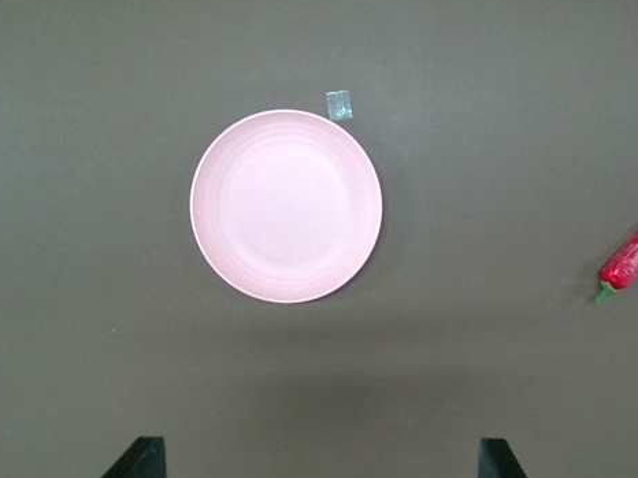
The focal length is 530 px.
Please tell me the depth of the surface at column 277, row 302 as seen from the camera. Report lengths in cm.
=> 55.2
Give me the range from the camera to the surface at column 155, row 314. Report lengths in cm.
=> 59.3
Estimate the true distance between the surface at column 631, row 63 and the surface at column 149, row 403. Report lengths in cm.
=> 63.1
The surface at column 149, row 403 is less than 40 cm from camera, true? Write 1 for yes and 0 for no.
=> 0
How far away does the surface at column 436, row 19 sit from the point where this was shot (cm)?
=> 54.1
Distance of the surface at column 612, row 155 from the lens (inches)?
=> 21.0
